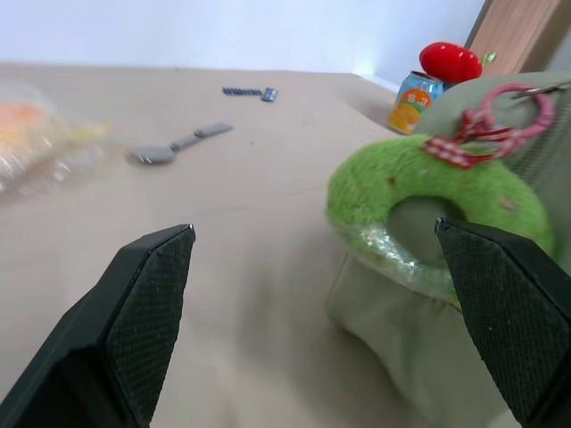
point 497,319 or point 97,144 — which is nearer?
point 497,319

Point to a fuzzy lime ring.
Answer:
(427, 192)

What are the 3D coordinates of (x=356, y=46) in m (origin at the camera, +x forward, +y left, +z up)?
(0.819, -0.163, 0.392)

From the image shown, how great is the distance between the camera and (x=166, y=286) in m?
0.081

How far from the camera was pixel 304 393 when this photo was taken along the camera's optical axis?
171 mm

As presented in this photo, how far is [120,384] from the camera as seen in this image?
0.060 metres

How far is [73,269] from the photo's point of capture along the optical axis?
0.201 meters

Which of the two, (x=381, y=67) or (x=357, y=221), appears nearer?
(x=357, y=221)

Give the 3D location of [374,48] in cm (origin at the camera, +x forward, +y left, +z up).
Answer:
(85.5, -21.4, 40.5)

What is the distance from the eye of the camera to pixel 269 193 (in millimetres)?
318

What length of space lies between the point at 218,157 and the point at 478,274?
0.301m

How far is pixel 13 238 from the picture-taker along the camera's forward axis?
0.684 ft

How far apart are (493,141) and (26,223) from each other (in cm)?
26.0

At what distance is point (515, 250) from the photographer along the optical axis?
73mm

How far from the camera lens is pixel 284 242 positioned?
0.873 ft

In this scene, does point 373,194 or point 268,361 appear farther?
point 268,361

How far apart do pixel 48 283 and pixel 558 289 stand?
0.722 ft

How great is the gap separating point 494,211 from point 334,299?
4.09 inches
